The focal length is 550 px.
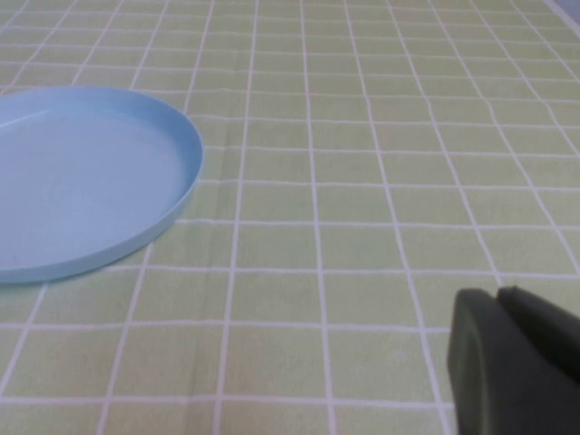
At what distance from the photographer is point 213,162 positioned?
15.04 inches

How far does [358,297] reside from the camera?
29.8cm

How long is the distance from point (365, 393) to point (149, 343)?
0.350ft

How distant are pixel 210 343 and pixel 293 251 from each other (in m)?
0.078

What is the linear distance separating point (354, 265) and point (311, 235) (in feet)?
0.112

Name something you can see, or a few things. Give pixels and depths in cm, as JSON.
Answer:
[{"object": "light blue plate", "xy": [82, 181], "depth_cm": 35.8}]

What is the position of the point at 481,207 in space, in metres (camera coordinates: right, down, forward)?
(0.126, -0.014, 0.359)

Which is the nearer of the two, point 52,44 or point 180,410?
point 180,410

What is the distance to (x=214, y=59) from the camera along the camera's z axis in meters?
0.495

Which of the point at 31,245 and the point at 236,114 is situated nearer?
the point at 31,245

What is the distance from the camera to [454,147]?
1.343 ft

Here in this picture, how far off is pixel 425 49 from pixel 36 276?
16.05 inches

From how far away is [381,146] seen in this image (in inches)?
15.98

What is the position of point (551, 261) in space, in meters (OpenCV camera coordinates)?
(0.155, 0.019, 0.326)

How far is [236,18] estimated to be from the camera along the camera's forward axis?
56.2 cm

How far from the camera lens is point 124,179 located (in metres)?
0.361

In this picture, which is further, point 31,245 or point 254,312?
point 31,245

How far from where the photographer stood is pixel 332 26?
0.558 m
